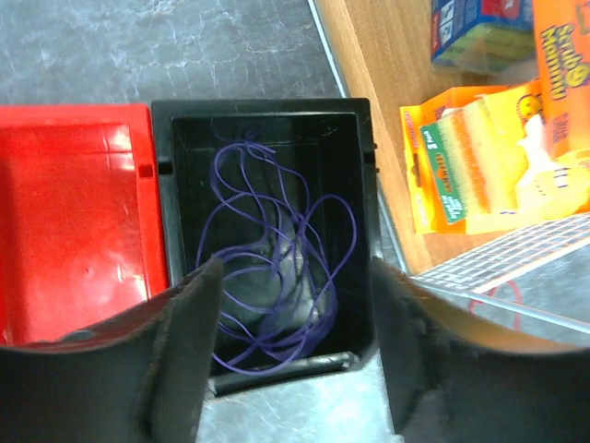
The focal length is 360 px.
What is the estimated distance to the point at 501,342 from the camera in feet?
0.217

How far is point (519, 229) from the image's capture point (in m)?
0.303

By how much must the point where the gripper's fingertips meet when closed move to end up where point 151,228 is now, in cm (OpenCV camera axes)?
(-7.2, -1.6, 3.2)

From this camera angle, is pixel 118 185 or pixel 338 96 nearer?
pixel 118 185

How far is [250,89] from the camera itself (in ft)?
0.885

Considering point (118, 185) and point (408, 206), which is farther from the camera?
point (408, 206)

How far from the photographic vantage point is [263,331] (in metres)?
0.263

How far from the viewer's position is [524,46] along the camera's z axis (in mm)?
256

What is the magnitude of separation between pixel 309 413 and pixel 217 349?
93 millimetres

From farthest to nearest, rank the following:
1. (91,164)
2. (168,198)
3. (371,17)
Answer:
(371,17) > (91,164) > (168,198)

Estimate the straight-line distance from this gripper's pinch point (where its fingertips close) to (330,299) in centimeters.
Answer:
12.1

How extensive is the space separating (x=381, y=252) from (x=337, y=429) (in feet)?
0.546

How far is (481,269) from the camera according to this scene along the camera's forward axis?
0.251 meters

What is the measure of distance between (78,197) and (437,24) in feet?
0.959

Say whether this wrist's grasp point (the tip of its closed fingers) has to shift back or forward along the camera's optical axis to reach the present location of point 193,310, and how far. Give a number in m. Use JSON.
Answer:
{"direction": "back", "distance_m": 0.041}

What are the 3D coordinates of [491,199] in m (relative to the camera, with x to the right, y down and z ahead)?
(0.117, -0.014, 0.220)

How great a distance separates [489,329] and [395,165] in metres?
0.217

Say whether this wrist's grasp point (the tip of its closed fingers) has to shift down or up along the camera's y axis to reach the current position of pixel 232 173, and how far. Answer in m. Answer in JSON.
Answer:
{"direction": "up", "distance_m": 0.054}

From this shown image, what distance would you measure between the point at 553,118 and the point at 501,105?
2.6cm

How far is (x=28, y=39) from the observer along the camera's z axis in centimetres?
23.6

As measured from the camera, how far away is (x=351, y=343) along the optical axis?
0.242 metres

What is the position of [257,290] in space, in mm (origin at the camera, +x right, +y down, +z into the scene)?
(-31, 49, 259)

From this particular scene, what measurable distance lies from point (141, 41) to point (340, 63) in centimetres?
14.5

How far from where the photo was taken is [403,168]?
0.283 meters

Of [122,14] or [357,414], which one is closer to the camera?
[122,14]

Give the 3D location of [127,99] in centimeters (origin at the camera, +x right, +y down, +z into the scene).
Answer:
(-12.1, -8.6, 25.0)

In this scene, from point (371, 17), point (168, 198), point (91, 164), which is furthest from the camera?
point (371, 17)
